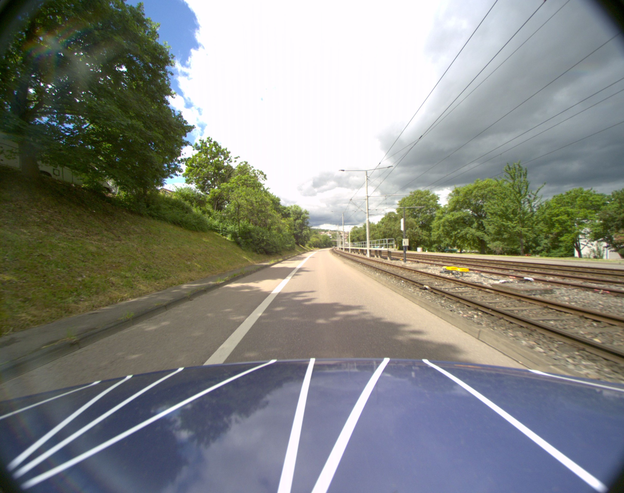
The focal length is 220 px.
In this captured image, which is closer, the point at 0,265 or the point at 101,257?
the point at 0,265

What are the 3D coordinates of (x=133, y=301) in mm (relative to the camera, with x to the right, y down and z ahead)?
(-5238, 1531, 6382)

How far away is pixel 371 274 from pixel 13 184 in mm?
16545

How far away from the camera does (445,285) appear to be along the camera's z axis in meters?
8.63

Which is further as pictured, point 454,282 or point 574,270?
point 574,270

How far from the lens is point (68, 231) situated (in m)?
8.49

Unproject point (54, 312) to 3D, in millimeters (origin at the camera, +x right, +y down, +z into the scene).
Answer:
(-5649, 1382, 4786)

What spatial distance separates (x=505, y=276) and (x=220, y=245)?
18.8 m

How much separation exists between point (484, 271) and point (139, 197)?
22.5m

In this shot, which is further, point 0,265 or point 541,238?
point 541,238

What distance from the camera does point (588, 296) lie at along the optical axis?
19.9 ft

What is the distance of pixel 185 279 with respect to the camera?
9.29m

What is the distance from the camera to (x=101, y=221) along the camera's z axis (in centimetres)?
1094

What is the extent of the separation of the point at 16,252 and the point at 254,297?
641cm

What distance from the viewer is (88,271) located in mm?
6549

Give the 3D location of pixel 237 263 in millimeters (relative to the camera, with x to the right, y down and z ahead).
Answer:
(-5475, 1069, 15897)

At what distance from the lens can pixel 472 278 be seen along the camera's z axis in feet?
31.2

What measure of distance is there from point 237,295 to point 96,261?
4.73 metres

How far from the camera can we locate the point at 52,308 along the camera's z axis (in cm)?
482

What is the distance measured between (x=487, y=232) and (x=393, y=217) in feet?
63.4

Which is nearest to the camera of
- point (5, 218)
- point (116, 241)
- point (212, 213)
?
point (5, 218)

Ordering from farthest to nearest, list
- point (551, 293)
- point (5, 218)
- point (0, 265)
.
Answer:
point (5, 218) → point (551, 293) → point (0, 265)

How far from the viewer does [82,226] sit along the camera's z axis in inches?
372
